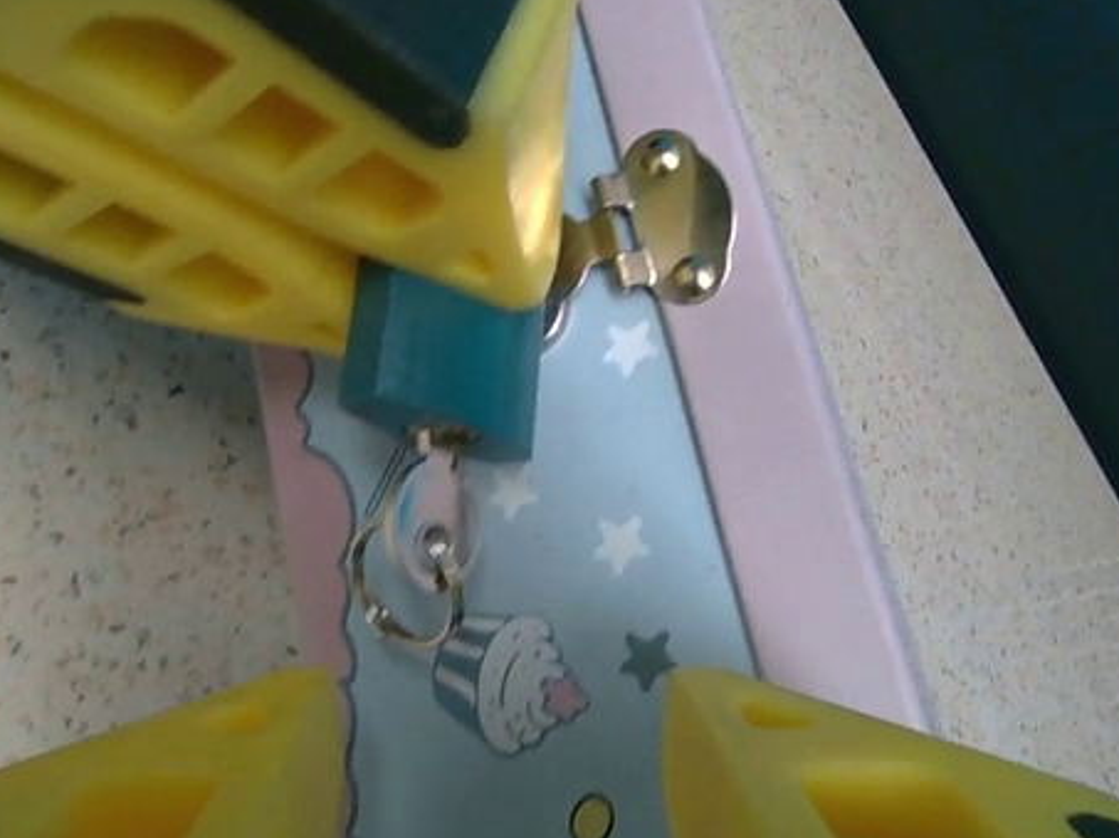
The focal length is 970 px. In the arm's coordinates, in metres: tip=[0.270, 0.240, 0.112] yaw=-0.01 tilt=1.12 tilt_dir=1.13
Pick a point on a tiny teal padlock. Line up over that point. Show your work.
Tiny teal padlock: pixel (448, 359)
Spot straight below the gripper: (113, 787)
Error right in the picture ≈ -0.009 m, ignoring height (the point only appears right of the landing spot because of the viewpoint)
Error up in the picture ≈ 0.034 m
Picture right, in the arm's axes = (cos(yaw), sin(yaw)) = (cos(-0.01), sin(-0.01)) = (1.000, -0.010)
Picture up, in the arm's axes = (-sin(yaw), cos(yaw)) = (0.010, 1.000)
Move = error right · picture right + error up · picture up = -0.009 · (1.000, -0.010) + 0.034 · (0.010, 1.000) = (-0.009, 0.034) m
New position = tip + move = (0.270, 0.240) + (-0.009, 0.034) = (0.261, 0.274) m
Length of the move = √((-0.009)² + 0.034²) = 0.035 m
Lined up before moving (within 0.02 m)? 0.035 ≥ 0.02, so no
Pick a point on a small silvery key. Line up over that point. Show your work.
Small silvery key: pixel (438, 503)
Spot straight below the gripper: (113, 787)
Error right in the picture ≈ 0.005 m
Error up in the picture ≈ 0.027 m
Picture right, in the arm's axes = (cos(yaw), sin(yaw)) = (cos(-0.01), sin(-0.01)) = (1.000, -0.010)
Picture up, in the arm's axes = (-sin(yaw), cos(yaw)) = (0.010, 1.000)
Move = error right · picture right + error up · picture up = 0.005 · (1.000, -0.010) + 0.027 · (0.010, 1.000) = (0.005, 0.027) m
New position = tip + move = (0.270, 0.240) + (0.005, 0.027) = (0.275, 0.267) m
Length of the move = √(0.005² + 0.027²) = 0.027 m
Lined up before moving (within 0.02 m)? 0.027 ≥ 0.02, so no
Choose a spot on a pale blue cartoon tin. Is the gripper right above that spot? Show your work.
Pale blue cartoon tin: pixel (658, 569)
Spot straight below the gripper: (113, 787)
Error right in the picture ≈ 0.022 m
Error up in the picture ≈ 0.017 m
Picture right, in the arm's axes = (cos(yaw), sin(yaw)) = (cos(-0.01), sin(-0.01)) = (1.000, -0.010)
Picture up, in the arm's axes = (-sin(yaw), cos(yaw)) = (0.010, 1.000)
Move = error right · picture right + error up · picture up = 0.022 · (1.000, -0.010) + 0.017 · (0.010, 1.000) = (0.022, 0.017) m
New position = tip + move = (0.270, 0.240) + (0.022, 0.017) = (0.292, 0.257) m
Length of the move = √(0.022² + 0.017²) = 0.028 m
Lined up (within 0.02 m)? 0.028 ≥ 0.02, so no
